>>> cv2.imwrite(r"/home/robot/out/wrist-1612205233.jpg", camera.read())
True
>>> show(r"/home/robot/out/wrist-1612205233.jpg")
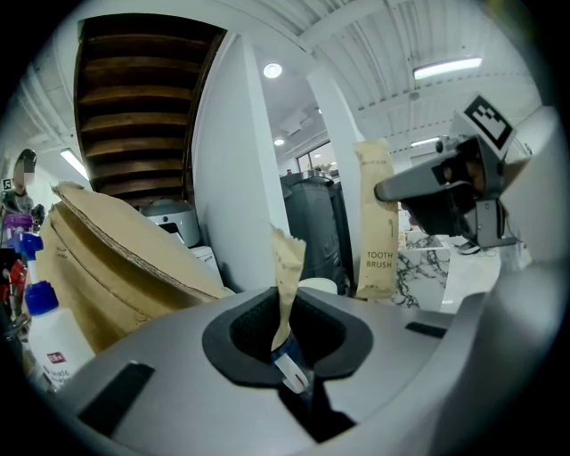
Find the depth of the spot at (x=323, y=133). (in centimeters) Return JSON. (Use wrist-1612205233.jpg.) {"estimate_cm": 509.3}
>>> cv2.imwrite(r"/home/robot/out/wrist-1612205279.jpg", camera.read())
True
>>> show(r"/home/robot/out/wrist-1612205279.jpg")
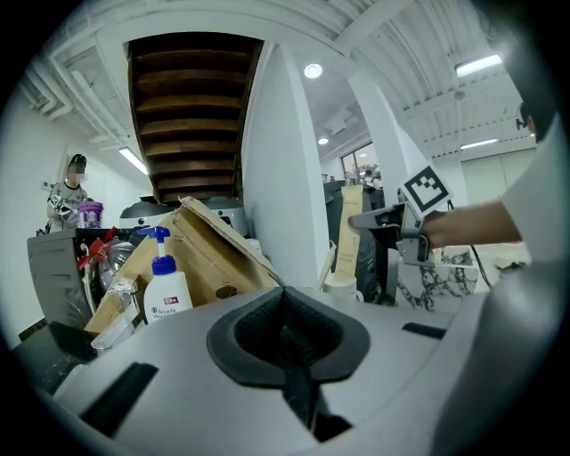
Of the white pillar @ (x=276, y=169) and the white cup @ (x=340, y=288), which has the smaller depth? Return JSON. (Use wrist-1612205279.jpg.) {"estimate": "white cup"}
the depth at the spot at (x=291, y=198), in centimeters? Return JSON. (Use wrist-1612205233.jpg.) {"estimate_cm": 78.1}
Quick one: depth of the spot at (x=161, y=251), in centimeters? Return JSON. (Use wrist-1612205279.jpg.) {"estimate_cm": 15.7}
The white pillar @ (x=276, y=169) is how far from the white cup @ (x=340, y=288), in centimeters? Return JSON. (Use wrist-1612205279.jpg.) {"estimate_cm": 88.5}
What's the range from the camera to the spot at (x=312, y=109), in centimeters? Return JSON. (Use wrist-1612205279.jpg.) {"estimate_cm": 385.8}
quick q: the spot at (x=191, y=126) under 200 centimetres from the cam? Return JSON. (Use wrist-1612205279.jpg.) {"estimate": true}
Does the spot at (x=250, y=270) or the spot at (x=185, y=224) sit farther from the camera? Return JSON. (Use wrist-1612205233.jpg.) {"estimate": "spot at (x=185, y=224)"}
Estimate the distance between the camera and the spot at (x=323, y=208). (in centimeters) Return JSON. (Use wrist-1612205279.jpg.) {"estimate_cm": 65.8}
